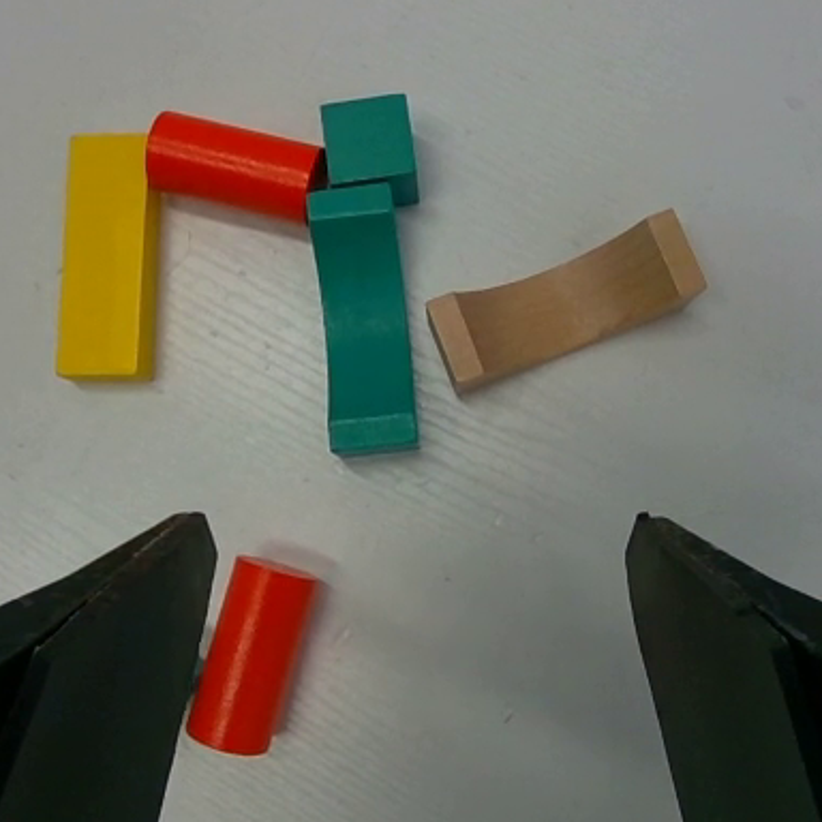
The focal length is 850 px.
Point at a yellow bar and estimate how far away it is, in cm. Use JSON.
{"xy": [105, 255], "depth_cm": 25.0}
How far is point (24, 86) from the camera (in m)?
0.271
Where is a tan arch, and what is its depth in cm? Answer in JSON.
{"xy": [566, 300], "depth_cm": 24.8}
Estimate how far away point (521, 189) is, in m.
0.261
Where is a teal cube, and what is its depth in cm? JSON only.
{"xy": [373, 140], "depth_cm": 23.9}
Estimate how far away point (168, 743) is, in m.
0.124
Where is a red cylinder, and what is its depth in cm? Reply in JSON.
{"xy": [234, 163], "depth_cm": 24.2}
